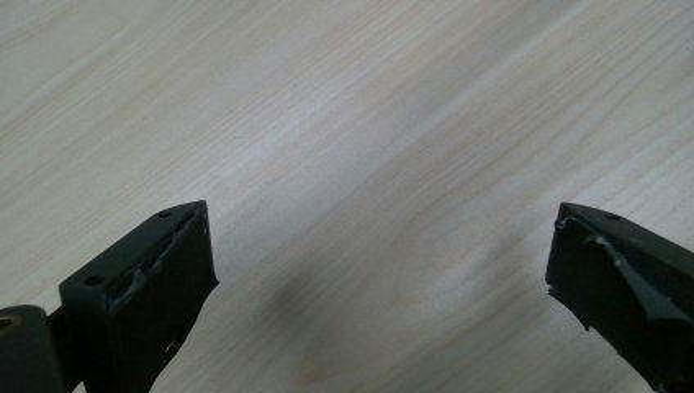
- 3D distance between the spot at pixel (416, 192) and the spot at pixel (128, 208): 0.106m
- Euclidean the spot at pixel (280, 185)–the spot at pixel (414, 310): 0.062m
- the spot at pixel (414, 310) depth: 0.110m
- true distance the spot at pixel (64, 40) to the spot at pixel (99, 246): 0.100m
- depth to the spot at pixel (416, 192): 0.120m
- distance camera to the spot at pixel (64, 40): 0.159m
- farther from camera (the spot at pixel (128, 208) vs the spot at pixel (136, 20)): the spot at pixel (136, 20)
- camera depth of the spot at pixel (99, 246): 0.130m
